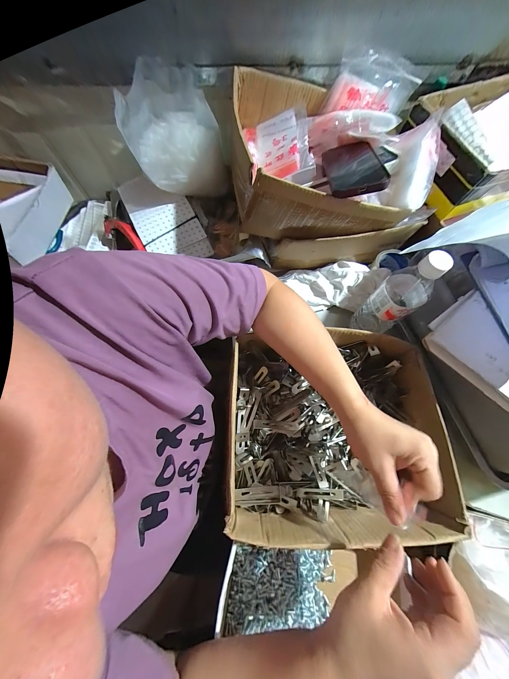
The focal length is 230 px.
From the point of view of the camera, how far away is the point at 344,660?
0.613 ft

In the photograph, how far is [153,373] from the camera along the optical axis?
0.226 metres

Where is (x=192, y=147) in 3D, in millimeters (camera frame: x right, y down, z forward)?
(-116, -359, 422)

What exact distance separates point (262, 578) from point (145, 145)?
748 millimetres

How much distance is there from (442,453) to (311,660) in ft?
1.009

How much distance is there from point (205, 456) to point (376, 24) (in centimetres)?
75.8

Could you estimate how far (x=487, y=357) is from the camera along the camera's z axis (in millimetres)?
310

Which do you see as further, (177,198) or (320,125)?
(177,198)

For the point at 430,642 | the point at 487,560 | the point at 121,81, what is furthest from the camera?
the point at 121,81

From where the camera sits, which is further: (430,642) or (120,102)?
(120,102)

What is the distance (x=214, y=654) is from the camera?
24.5cm

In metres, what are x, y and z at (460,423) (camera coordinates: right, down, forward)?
(0.386, 0.158, 0.422)

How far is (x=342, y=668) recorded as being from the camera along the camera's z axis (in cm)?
18.6

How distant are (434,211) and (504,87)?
0.291 meters

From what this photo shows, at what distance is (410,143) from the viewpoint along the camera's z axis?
1.295 ft

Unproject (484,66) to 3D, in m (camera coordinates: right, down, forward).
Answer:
(0.435, -0.516, 0.427)

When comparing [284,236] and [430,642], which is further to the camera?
[284,236]

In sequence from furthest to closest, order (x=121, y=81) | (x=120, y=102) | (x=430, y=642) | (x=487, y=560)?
(x=121, y=81)
(x=120, y=102)
(x=487, y=560)
(x=430, y=642)

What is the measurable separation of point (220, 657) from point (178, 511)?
0.472 feet

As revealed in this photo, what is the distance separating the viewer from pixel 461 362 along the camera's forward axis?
0.316m

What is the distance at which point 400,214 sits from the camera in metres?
0.414

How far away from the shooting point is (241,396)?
0.366m

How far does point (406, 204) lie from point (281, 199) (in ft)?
0.768
